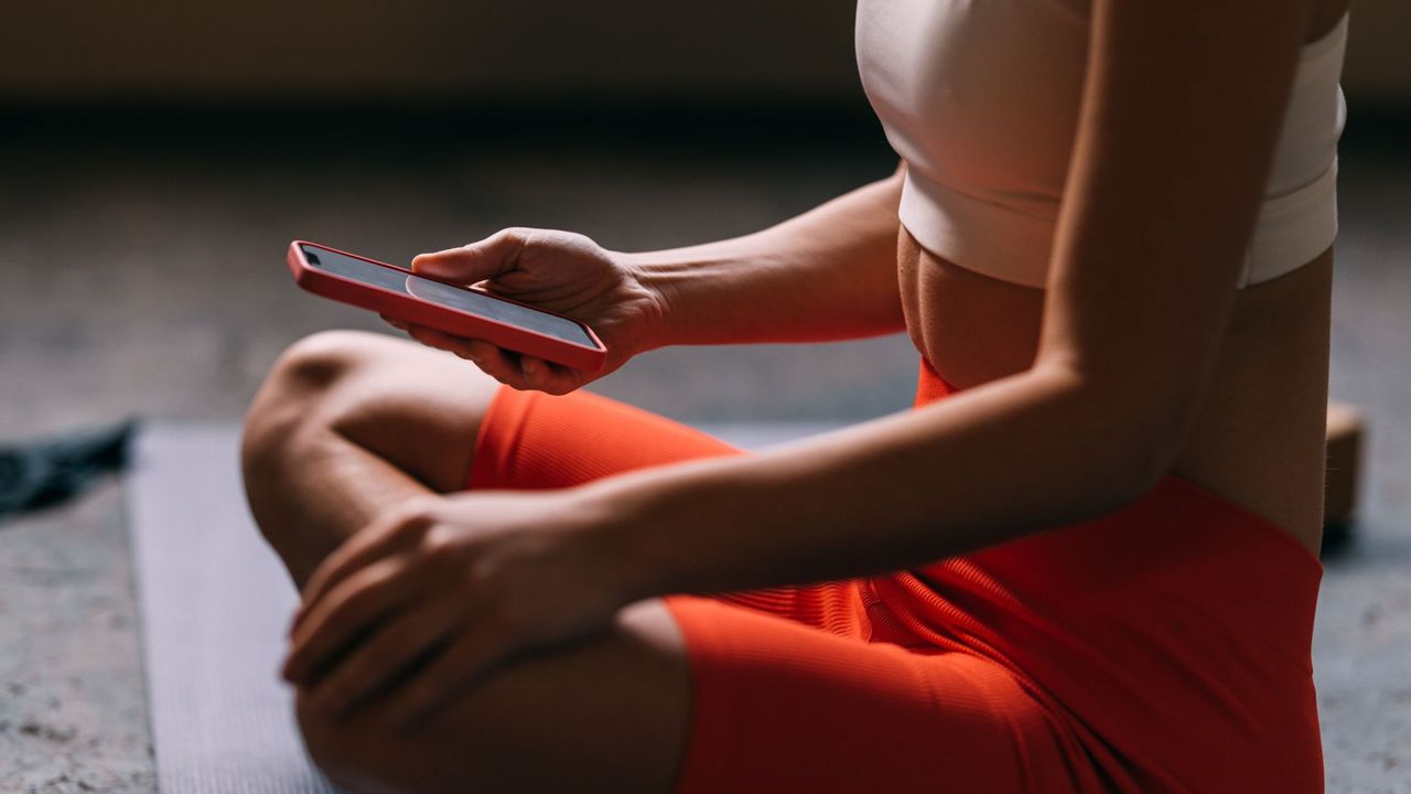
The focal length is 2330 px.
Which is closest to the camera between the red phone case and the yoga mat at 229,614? The red phone case.
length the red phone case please ~12.5 cm.
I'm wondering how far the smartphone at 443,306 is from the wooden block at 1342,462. ~83.7 cm.
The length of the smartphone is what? ~12.7 cm.
